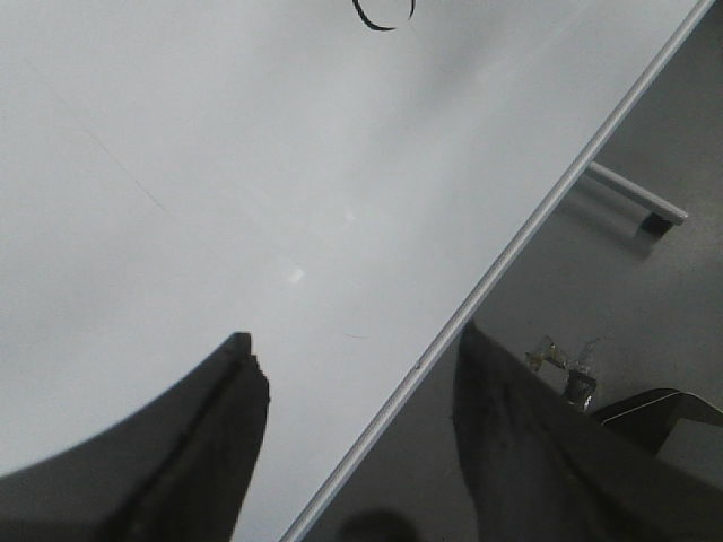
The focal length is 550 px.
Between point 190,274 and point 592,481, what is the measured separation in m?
0.273

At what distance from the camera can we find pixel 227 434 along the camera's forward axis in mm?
94

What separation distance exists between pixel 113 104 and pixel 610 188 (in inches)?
48.91

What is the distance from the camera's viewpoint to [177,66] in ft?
0.914

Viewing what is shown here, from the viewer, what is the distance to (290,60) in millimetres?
315

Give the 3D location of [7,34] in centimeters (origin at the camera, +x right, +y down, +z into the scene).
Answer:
(-14.9, -8.9, 23.4)

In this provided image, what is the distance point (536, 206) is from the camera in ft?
1.610

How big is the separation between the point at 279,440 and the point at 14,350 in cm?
18.0

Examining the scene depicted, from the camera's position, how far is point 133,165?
0.278 m

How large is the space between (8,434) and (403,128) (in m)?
0.286

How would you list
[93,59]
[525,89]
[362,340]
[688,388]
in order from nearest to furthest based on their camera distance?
[93,59] < [362,340] < [525,89] < [688,388]

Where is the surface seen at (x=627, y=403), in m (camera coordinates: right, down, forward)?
(0.493, 0.294, 1.040)

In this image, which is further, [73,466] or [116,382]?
[116,382]

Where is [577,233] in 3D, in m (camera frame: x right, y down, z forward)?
(0.486, -0.029, 1.255)

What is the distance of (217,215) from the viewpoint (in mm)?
312

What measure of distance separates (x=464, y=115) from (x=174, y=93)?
21.3cm

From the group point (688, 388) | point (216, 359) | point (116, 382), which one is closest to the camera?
point (216, 359)

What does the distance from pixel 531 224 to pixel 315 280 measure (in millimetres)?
221

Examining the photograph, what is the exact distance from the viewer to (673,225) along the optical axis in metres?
1.241

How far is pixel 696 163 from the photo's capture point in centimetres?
129.9

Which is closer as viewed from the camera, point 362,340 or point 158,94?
point 158,94

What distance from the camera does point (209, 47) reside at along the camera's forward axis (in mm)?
286

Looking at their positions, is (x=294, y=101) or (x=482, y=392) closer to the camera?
(x=482, y=392)
